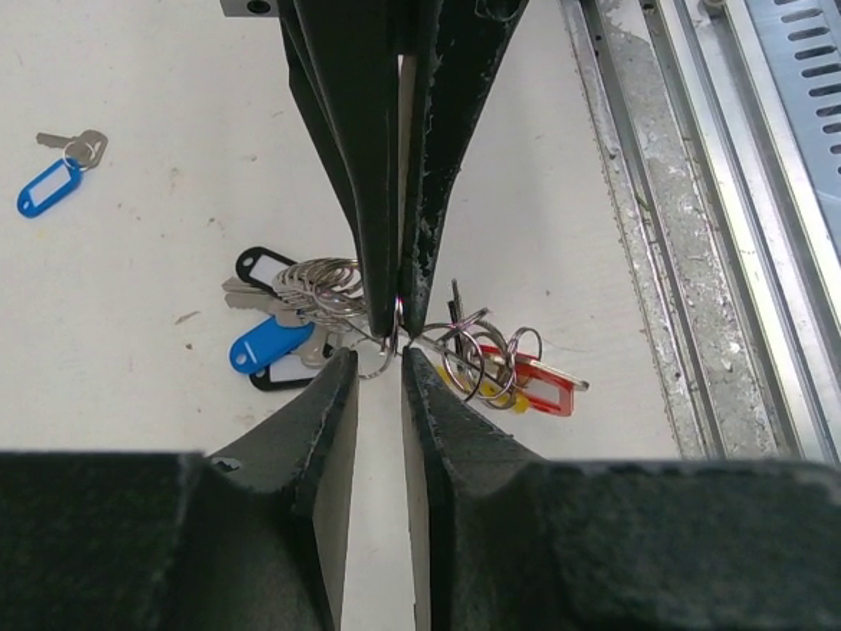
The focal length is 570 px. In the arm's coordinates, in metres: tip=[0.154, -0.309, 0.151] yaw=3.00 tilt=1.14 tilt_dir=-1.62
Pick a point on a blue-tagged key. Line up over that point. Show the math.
Blue-tagged key: pixel (268, 342)
Going straight down, the gripper lands at: (442, 395)
Error right in the picture ≈ -0.089 m
Error up in the picture ≈ 0.027 m
Picture right, in the arm's axes = (cos(yaw), sin(yaw)) = (cos(3.00), sin(3.00)) = (-0.990, 0.141)
Picture up, in the arm's axes = (-sin(yaw), cos(yaw)) = (-0.141, -0.990)
Move = error right × picture right + error up × picture up = -0.089 × (-0.990, 0.141) + 0.027 × (-0.141, -0.990) = (0.084, -0.039) m
Target = tip + move = (0.154, -0.309) + (0.084, -0.039) = (0.238, -0.348) m
Length of the move = √(0.084² + (-0.039)²) = 0.093 m
Lined up before the move (within 0.02 m)? 0.093 ≥ 0.02, so no
